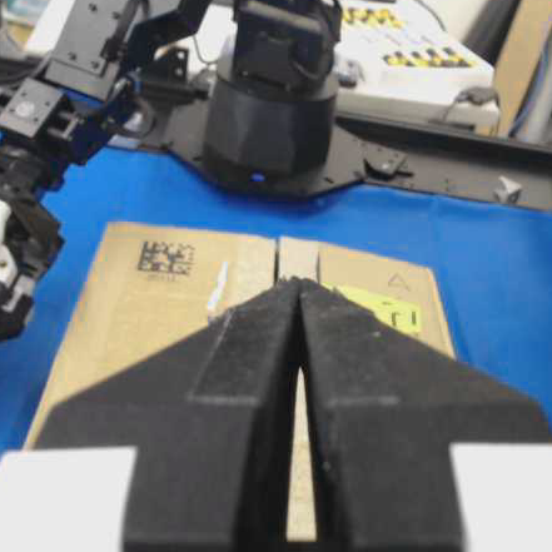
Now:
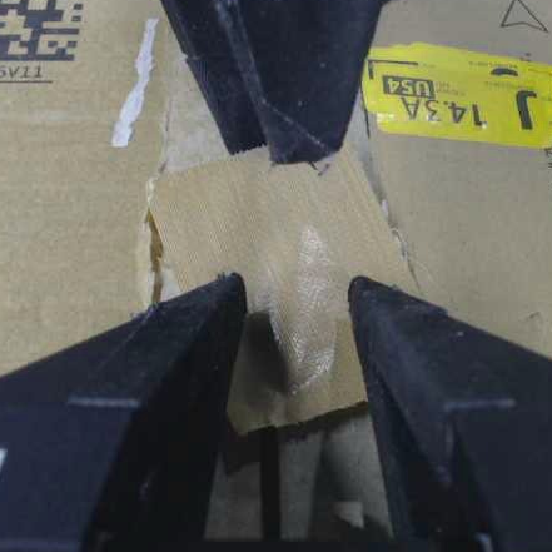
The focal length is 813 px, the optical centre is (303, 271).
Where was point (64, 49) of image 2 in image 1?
[185, 270]
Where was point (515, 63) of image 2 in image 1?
[392, 300]
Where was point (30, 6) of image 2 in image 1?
[169, 252]
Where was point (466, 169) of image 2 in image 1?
hidden
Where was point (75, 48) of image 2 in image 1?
[190, 270]
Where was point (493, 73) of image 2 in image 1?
[382, 303]
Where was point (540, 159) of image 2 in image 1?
hidden
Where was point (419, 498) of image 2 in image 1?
on the gripper
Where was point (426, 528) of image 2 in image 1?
on the gripper
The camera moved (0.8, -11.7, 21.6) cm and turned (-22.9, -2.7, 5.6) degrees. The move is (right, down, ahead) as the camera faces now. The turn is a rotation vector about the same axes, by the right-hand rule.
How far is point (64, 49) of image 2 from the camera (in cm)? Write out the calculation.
Match in image 1: (185, 270)
Lens distortion: small
Without the rotation = (185, 270) rotated by (22.9, 2.7, -5.6) degrees = (200, -61)
Shift in x = 200 - 64 = 136 px
Pixels from centre = 200 - 303 = -103 px
Depth = (focal length * move right - pixels from centre * move ahead) / shift = (813 * 0.8 - (-103) * 21.6) / 136 = (650.4 - (-2224.8)) / 136 = 2875.2 / 136 = 21.1 cm
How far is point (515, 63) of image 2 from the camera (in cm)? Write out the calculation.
Match in image 1: (392, 300)
Lens distortion: small
Without the rotation = (392, 300) rotated by (22.9, 2.7, -5.6) degrees = (425, -51)
Shift in y = -51 - 63 = -114 px
Pixels from centre = -51 - 271 = -322 px
Depth = (focal length * move down - pixels from centre * move ahead) / shift = (813 * (-11.7) - (-322) * 21.6) / (-114) = (-9512.1 - (-6955.2)) / (-114) = -2556.9 / (-114) = 22.4 cm
